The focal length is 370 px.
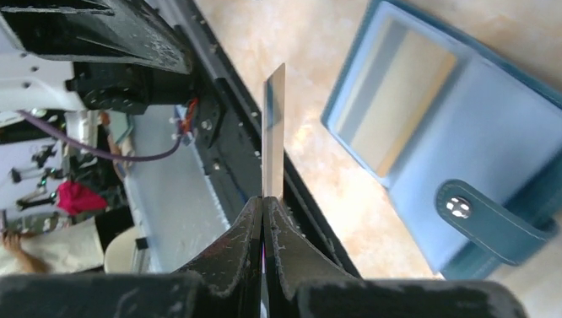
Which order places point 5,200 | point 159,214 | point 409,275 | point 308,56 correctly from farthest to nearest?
point 5,200
point 159,214
point 308,56
point 409,275

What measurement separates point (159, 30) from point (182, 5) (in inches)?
16.41

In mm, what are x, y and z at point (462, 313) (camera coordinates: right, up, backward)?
(16, -13, -32)

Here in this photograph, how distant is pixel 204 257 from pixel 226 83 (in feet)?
1.220

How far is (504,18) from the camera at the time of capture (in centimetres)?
17.5

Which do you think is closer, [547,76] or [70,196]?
[547,76]

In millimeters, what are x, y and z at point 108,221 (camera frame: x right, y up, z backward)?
(-1247, -450, -2606)

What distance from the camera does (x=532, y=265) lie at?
17.7 cm

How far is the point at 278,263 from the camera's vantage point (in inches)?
3.20

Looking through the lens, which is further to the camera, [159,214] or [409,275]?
[159,214]

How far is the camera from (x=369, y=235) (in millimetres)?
264

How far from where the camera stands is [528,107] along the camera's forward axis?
0.500ft

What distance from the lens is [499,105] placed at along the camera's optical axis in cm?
16.5

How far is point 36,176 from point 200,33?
3613 mm

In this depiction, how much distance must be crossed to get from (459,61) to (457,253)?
96 millimetres

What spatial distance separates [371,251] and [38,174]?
3885 mm

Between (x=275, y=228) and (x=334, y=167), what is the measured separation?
0.609ft

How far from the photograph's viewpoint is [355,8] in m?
0.252

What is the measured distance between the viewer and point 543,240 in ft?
0.473

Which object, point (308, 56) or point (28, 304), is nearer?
point (28, 304)

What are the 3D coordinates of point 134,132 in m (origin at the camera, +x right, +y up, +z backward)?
(-0.331, 0.060, -0.817)

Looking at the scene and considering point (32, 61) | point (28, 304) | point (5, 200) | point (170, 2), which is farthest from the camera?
point (5, 200)

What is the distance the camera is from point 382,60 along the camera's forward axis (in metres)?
0.223
